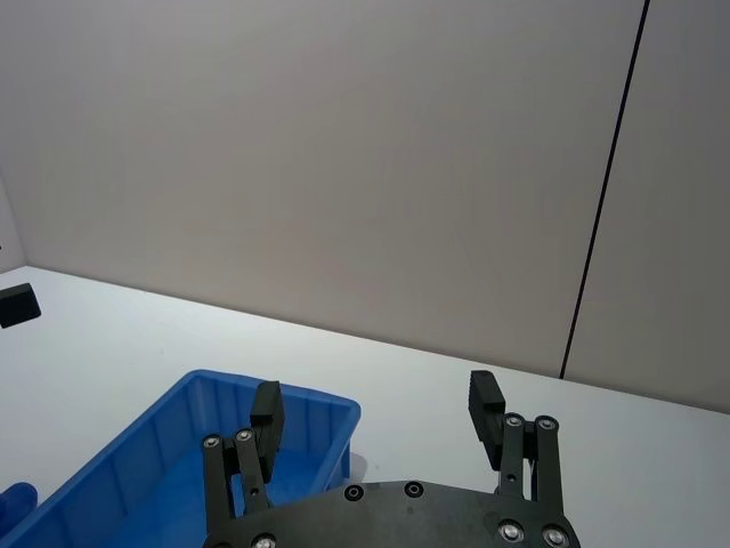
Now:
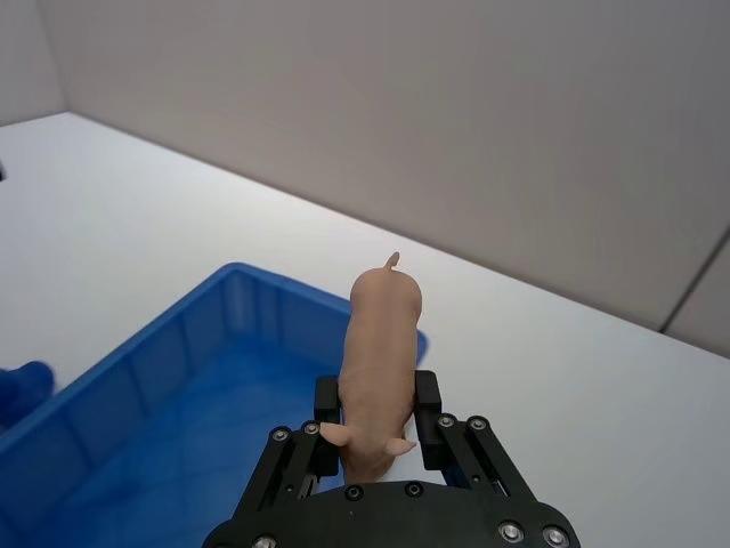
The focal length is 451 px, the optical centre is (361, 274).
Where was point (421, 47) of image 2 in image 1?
[330, 183]
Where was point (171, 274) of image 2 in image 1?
[137, 393]
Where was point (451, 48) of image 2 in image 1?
[352, 182]
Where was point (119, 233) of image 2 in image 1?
[85, 364]
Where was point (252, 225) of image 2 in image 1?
[207, 341]
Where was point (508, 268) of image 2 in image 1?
[431, 346]
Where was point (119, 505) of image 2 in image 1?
out of view
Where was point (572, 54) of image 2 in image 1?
[438, 178]
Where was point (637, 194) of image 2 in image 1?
[510, 271]
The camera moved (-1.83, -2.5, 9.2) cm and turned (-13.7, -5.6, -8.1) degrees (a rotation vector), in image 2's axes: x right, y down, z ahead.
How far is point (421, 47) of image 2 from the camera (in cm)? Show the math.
Match in image 1: (330, 183)
Lens distortion: small
With the camera's turn undone = (330, 183) rotated by (13.7, 5.6, 8.1) degrees = (396, 62)
Shift in x = 396 - 421 = -25 px
Pixels from centre = 396 - 361 = 35 px
Depth = (focal length · move right - pixels from centre · move ahead) / shift = (451 · (-1.83) - 35 · 9.2) / (-25) = (-825.33 - 322) / (-25) = -1147.33 / (-25) = 45.9 cm
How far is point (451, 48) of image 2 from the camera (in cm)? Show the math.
Match in image 1: (352, 182)
Lens distortion: small
With the camera's turn undone = (352, 182) rotated by (13.7, 5.6, 8.1) degrees = (420, 64)
Shift in x = 420 - 451 = -31 px
Pixels from centre = 420 - 361 = 59 px
Depth = (focal length · move right - pixels from centre · move ahead) / shift = (451 · (-1.83) - 59 · 9.2) / (-31) = (-825.33 - 542.8) / (-31) = -1368.13 / (-31) = 44.1 cm
